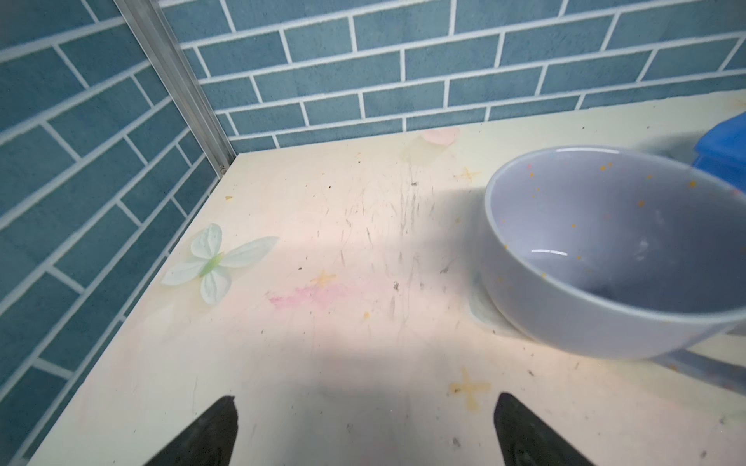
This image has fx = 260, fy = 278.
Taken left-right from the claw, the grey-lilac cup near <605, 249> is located 0.166 m right.
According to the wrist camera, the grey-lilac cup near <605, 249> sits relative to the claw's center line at 0.006 m up.
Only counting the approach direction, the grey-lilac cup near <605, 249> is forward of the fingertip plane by 0.095 m.
